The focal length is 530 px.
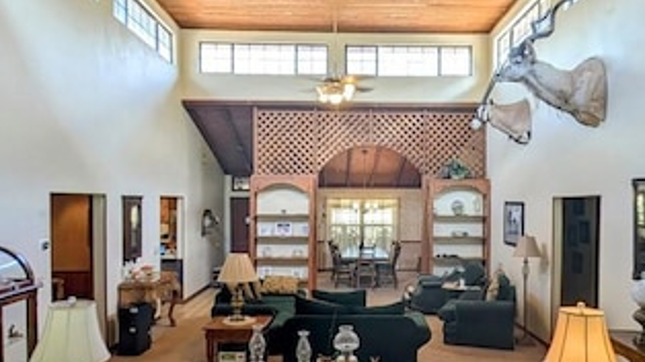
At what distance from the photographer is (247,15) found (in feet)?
29.6

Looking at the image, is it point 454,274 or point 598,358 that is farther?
point 454,274

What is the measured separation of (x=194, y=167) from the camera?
1051cm

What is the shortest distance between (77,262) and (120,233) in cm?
60

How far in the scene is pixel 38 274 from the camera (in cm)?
494

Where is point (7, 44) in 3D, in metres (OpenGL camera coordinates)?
(-2.52, 1.08, -4.54)

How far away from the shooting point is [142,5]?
8001mm

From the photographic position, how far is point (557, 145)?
6287mm

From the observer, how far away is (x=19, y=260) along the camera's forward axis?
166 inches

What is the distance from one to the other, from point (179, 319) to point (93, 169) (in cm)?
296

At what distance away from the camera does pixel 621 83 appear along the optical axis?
482 centimetres

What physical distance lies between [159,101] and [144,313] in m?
3.51

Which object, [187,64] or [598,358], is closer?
[598,358]

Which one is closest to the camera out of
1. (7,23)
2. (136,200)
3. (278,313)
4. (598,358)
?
(598,358)

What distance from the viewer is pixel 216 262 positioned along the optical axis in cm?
1233

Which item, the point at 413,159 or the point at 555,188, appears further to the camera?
the point at 413,159

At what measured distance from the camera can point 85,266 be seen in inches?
257

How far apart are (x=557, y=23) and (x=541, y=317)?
12.2 feet

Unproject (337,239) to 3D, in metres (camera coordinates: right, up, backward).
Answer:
(0.41, -1.47, -12.91)

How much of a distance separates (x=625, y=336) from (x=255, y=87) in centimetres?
721

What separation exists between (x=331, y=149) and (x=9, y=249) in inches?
245

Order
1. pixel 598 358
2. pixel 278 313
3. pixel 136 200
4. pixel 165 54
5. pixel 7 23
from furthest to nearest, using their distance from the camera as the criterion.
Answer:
pixel 165 54 > pixel 136 200 > pixel 278 313 > pixel 7 23 > pixel 598 358

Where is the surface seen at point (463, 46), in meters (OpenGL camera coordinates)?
(2.56, 2.39, -9.57)
